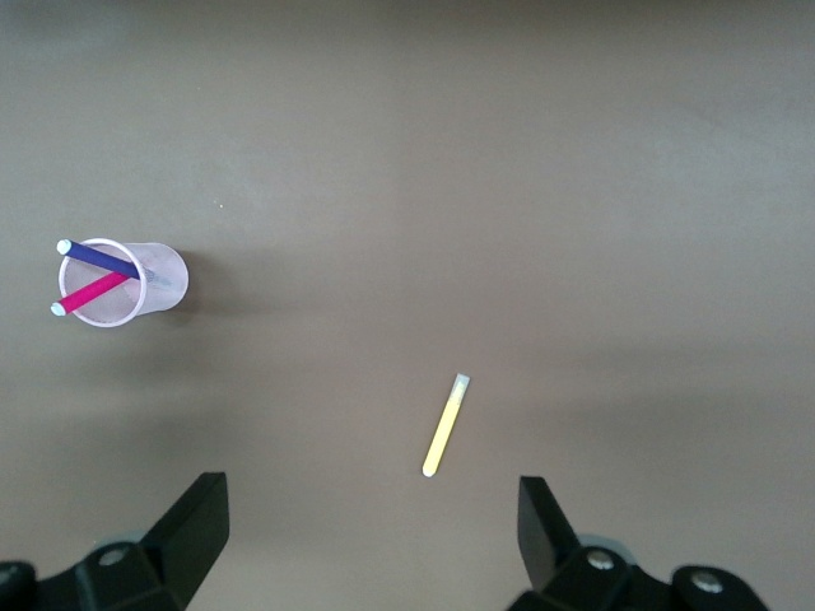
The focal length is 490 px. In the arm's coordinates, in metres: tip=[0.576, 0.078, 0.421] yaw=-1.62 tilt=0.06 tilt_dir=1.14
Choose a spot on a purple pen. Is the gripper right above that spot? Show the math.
Purple pen: at (98, 259)
Spot straight below the gripper: (418, 323)
Error right in the image: about -0.305 m
Error up in the image: about 0.081 m
Image right, in the arm's axes = (cos(yaw), sin(yaw)) = (cos(-1.62), sin(-1.62)) = (-0.049, -0.999)
Image up, in the arm's axes = (-sin(yaw), cos(yaw)) = (0.999, -0.049)
Move = error right * image right + error up * image up = -0.305 * (-0.049, -0.999) + 0.081 * (0.999, -0.049) = (0.096, 0.301) m
Target = tip + move = (0.576, 0.078) + (0.096, 0.301) = (0.672, 0.379) m
Distance to move = sqrt(0.096^2 + 0.301^2) = 0.316 m
Lined up (within 0.02 m)? 0.316 >= 0.02, so no
